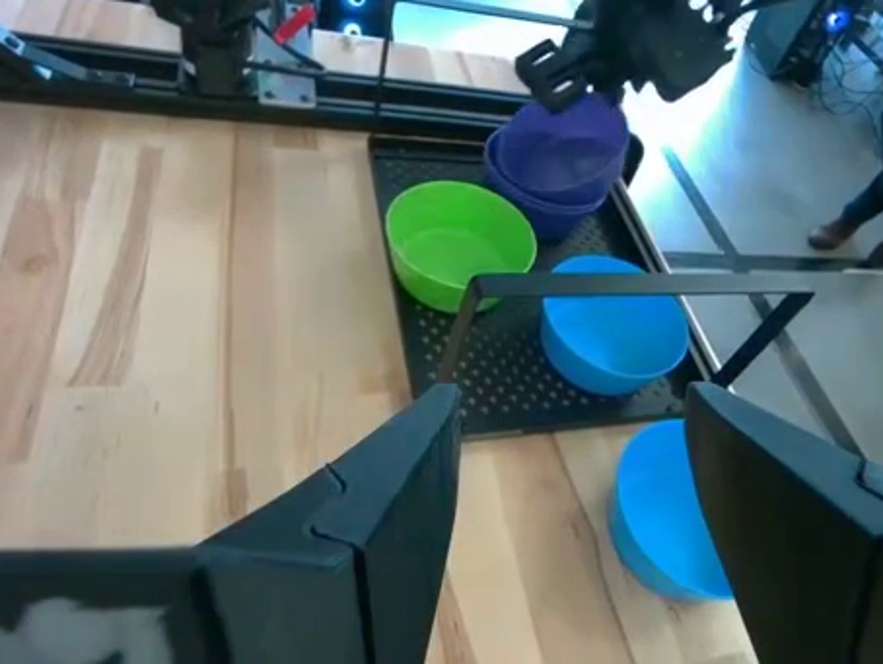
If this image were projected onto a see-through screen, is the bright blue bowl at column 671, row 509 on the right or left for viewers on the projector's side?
right

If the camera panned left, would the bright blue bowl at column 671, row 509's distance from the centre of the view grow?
yes

